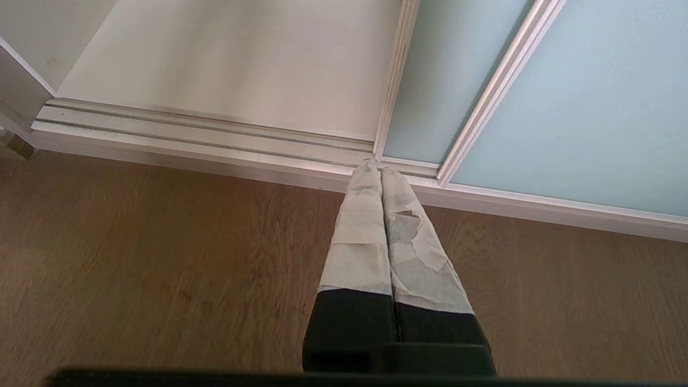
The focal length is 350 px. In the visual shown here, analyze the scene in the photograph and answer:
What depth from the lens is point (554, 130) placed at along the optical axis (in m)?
0.506

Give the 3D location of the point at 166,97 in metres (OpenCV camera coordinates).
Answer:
(-0.391, -0.215, 0.752)

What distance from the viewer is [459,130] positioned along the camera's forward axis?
1.941ft

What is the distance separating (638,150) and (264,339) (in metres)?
0.694

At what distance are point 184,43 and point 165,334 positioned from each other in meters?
0.644

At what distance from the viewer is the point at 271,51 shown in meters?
0.817

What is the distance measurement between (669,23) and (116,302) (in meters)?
0.893

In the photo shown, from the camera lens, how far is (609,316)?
688mm

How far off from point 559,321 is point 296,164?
0.609 metres

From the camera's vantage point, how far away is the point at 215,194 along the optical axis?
741 millimetres

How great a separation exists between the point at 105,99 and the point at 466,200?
805 mm

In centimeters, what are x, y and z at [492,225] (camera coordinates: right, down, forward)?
(31.9, 6.5, 74.8)

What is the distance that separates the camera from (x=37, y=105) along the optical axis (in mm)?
717

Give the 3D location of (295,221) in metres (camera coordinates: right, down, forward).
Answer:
(-0.105, 0.054, 0.727)

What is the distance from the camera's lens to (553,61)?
400 mm

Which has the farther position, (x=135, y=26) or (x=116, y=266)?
(x=135, y=26)

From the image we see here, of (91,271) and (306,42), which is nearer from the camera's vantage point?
(91,271)

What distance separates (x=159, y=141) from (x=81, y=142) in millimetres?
175

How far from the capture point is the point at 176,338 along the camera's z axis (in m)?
0.620

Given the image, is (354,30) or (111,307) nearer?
(111,307)

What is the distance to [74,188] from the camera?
2.382 ft
